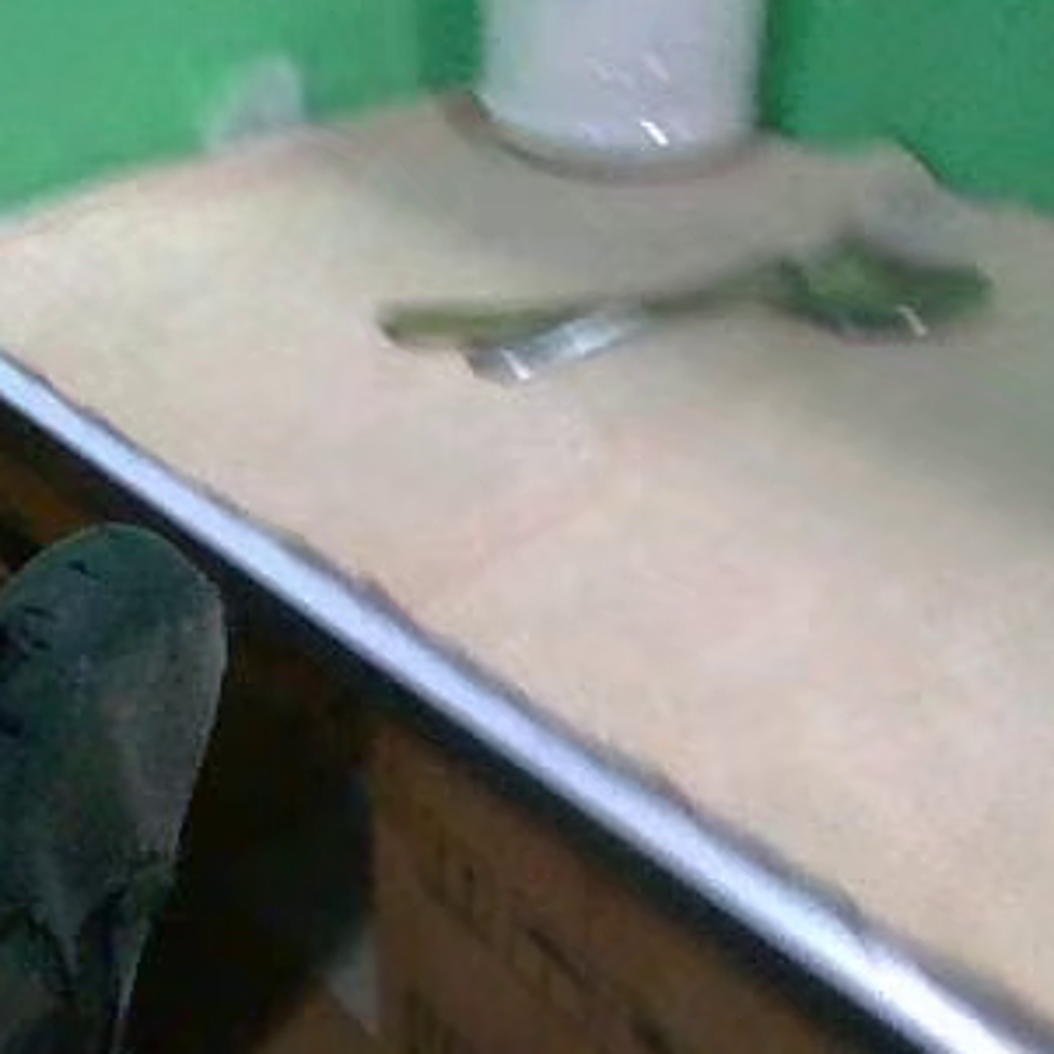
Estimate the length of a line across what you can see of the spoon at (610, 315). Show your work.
Actual size ≈ 19.6 cm
Endpoints: (391, 339), (983, 276)
Size in pixels = √((983 − 391)² + (339 − 276)²) = 595 px
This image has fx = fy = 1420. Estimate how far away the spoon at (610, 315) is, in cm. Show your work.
Depth = focal length × actual size / size in pixels = 1420 × 19.6 / 595 = 46.8 cm
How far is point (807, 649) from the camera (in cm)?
32.0
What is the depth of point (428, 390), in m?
0.406
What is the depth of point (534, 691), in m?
0.305
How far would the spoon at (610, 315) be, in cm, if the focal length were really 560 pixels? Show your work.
Depth = focal length × actual size / size in pixels = 560 × 19.6 / 595 = 18.4 cm
